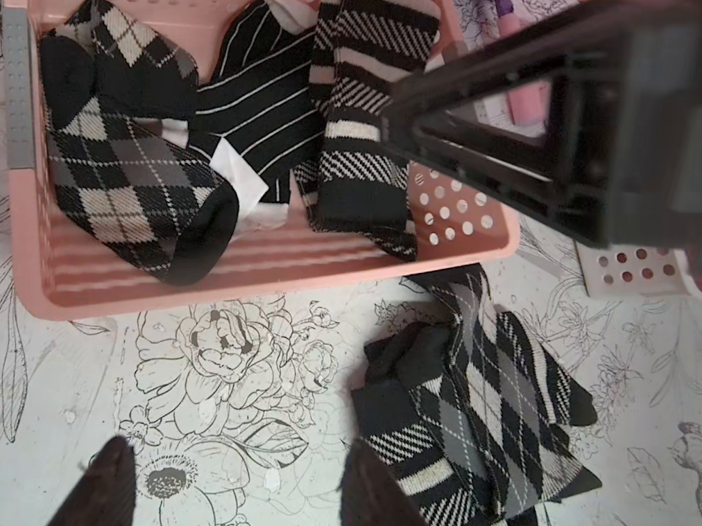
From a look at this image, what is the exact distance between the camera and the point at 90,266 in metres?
0.257

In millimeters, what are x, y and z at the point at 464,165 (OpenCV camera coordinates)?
(38, -33, 177)

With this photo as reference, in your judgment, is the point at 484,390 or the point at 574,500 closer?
the point at 484,390

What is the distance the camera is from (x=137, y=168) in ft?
0.851

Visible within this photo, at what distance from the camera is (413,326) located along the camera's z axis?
0.362m

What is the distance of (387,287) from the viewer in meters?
0.376

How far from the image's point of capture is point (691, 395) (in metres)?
0.534

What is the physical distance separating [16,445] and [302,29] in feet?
1.021

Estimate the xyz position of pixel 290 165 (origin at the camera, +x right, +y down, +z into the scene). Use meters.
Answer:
(-0.045, -0.066, 0.330)

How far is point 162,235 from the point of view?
27.3 centimetres

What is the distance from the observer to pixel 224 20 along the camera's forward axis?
32.6 cm

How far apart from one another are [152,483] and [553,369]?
12.11 inches

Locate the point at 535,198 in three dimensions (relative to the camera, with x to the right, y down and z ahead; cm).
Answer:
(5.8, -2.1, 17.0)

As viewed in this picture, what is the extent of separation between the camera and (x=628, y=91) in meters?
0.142

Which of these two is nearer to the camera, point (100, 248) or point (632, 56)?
point (632, 56)

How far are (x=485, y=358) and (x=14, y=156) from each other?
0.333 m

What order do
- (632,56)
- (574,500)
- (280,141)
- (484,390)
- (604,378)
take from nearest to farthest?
(632,56), (280,141), (484,390), (574,500), (604,378)

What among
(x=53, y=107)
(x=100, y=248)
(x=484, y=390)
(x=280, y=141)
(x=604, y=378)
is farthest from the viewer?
(x=604, y=378)

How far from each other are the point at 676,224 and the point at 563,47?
5.4 centimetres

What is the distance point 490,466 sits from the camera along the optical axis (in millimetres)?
339

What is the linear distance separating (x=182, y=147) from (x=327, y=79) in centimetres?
10.9

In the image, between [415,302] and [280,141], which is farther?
[415,302]

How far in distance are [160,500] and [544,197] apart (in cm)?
24.4
